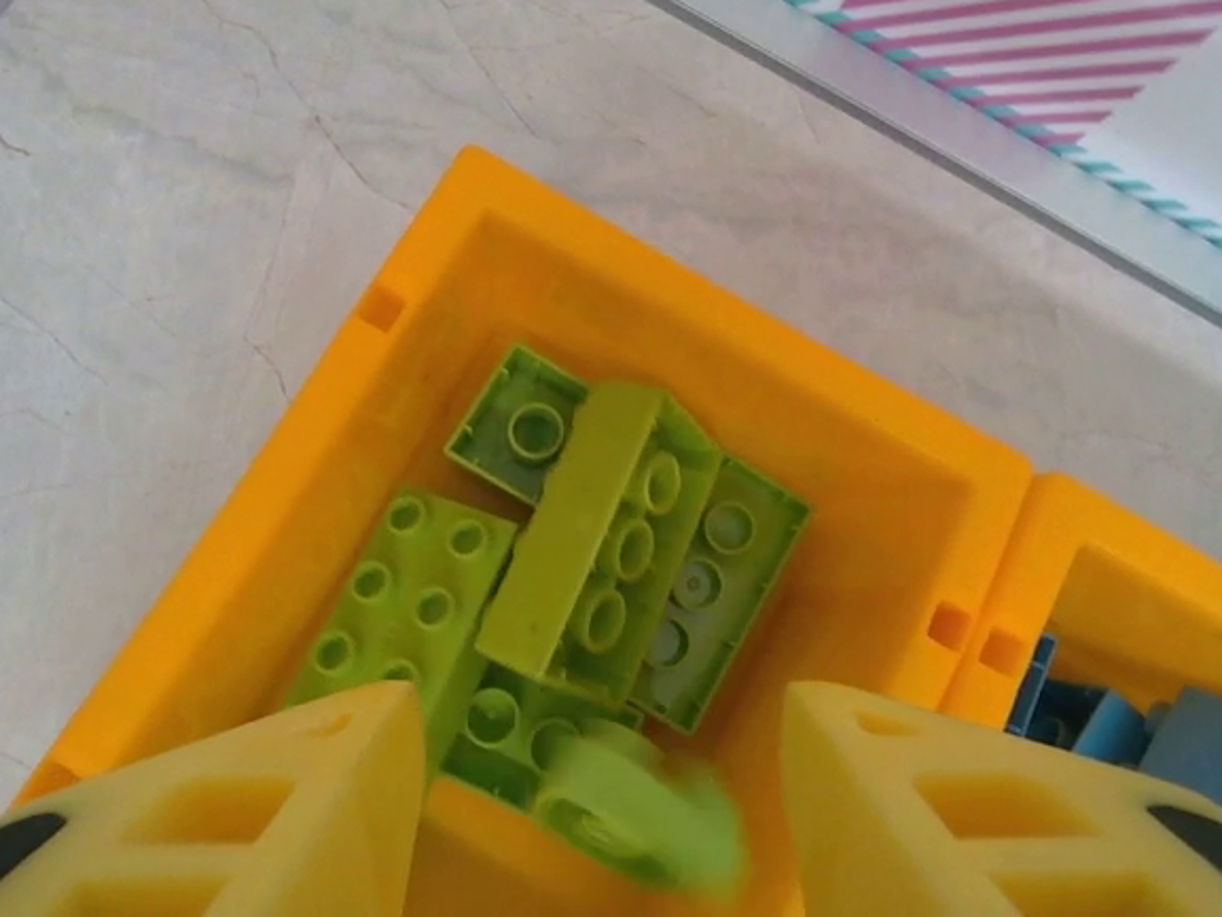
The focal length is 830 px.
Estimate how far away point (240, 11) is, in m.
0.237
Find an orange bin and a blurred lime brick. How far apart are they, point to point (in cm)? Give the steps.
Orange bin: pixel (312, 515), depth: about 14.7 cm
Blurred lime brick: pixel (640, 816), depth: about 17.0 cm
Offset across the image: about 8.8 cm
Depth offset = 17.0 - 14.7 = 2.3 cm
Total distance = sqrt(offset across the image^2 + depth offset^2) = sqrt(8.8^2 + 2.3^2) = 9.1 cm
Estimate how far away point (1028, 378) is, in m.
0.237
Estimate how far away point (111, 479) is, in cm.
20.7
